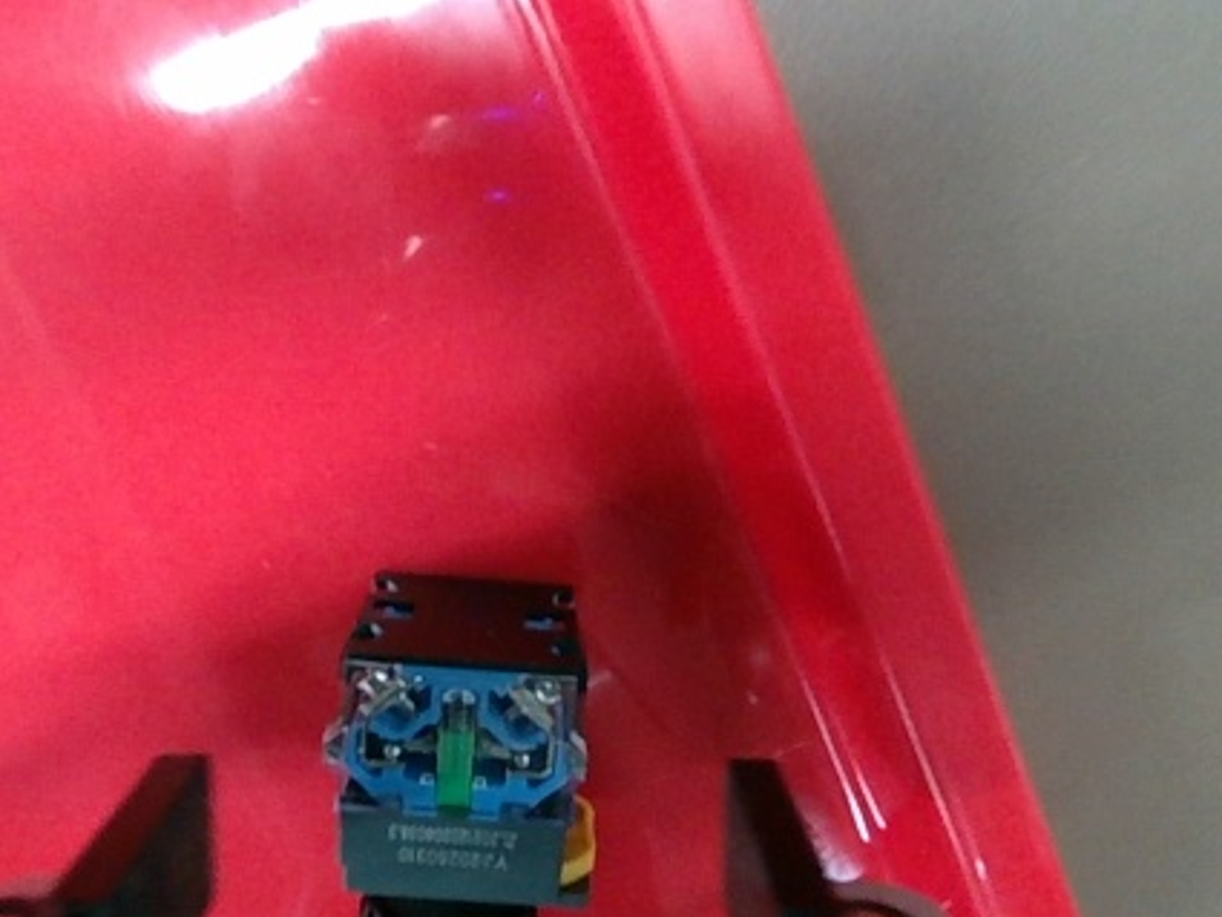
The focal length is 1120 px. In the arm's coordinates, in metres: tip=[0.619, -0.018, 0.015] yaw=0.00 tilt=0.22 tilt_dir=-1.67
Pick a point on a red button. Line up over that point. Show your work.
Red button: at (464, 760)
Going straight down, the gripper lands at: (468, 801)
Error right in the image ~ 0.000 m
Error up in the image ~ 0.011 m
Image right, in the arm's axes = (cos(yaw), sin(yaw)) = (cos(0.00), sin(0.00)) = (1.000, 0.000)
Image up, in the arm's axes = (-sin(yaw), cos(yaw)) = (0.000, 1.000)
Move = error right * image right + error up * image up = 0.000 * (1.000, 0.000) + 0.011 * (0.000, 1.000) = (0.000, 0.011) m
New position = tip + move = (0.619, -0.018) + (0.000, 0.011) = (0.619, -0.007) m
Length of the move = sqrt(0.000**2 + 0.011**2) = 0.011 m
Lined up already (within 0.02 m)? 0.011 < 0.02, so yes
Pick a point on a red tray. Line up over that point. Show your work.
Red tray: at (41, 254)
Going straight down, the gripper lands at: (468, 801)
Error right in the image ~ -0.062 m
Error up in the image ~ 0.079 m
Image right, in the arm's axes = (cos(yaw), sin(yaw)) = (cos(0.00), sin(0.00)) = (1.000, 0.000)
Image up, in the arm's axes = (-sin(yaw), cos(yaw)) = (0.000, 1.000)
Move = error right * image right + error up * image up = -0.062 * (1.000, 0.000) + 0.079 * (0.000, 1.000) = (-0.062, 0.079) m
New position = tip + move = (0.619, -0.018) + (-0.062, 0.079) = (0.557, 0.061) m
Length of the move = sqrt((-0.062)**2 + 0.079**2) = 0.100 m
Lined up already (within 0.02 m)? 0.100 >= 0.02, so no
